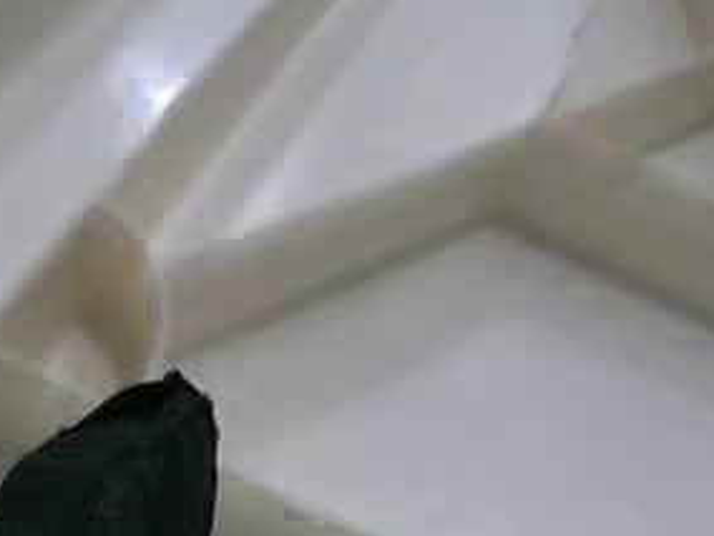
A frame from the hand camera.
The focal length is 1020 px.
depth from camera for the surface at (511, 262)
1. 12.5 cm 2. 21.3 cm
2
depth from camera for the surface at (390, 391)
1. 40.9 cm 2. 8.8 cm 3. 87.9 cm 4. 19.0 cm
4
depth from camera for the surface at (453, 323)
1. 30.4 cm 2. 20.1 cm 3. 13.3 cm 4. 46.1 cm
2
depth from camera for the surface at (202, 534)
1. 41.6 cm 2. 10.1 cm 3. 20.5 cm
2
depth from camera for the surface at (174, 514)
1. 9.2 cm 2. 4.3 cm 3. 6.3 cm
1
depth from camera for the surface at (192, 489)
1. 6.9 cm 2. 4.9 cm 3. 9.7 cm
3
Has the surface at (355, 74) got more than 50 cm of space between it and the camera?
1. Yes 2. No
2
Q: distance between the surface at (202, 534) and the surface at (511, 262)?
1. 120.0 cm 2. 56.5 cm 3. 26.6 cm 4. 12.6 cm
4
